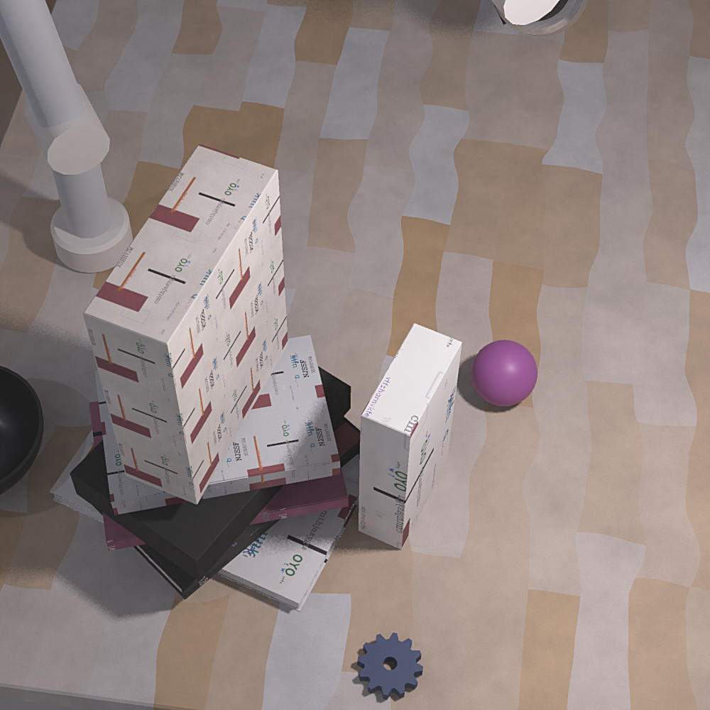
1. How far into the scene is the ball seen at (504, 373), counting from the camera (inches)?
44.8 inches
2. Quick one: depth of the gear seen at (385, 676) (inches)?
40.6 inches
3. Is the box seen at (192, 321) nearer than 20 inches to the camera or not? True or false?
False
4. Which of point (358, 101) and point (50, 552) is the camera farther from?
Point (358, 101)
5. How far is point (64, 235) from where the picture was taken (inches)?
48.8 inches
6. What's the depth to point (112, 395) (inches)?
36.4 inches
7. What's the length of the vector from the ball seen at (504, 373) to the box seen at (192, 321) (inches)?
14.0 inches
8. Give me the depth of point (613, 684). Measure in inches.
40.9 inches
